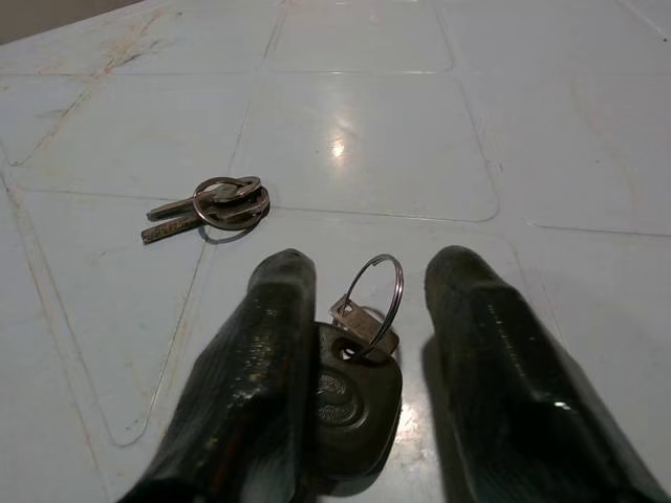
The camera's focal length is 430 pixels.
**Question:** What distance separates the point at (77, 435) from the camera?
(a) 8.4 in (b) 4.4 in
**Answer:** (b)

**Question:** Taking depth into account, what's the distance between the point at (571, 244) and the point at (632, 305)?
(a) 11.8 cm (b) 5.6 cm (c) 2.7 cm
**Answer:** (c)

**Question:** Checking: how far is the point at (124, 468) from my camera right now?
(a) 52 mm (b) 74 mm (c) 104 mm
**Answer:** (c)

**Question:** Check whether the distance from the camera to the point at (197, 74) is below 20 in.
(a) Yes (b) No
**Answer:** (a)

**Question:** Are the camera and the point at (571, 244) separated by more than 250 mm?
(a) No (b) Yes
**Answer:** (a)

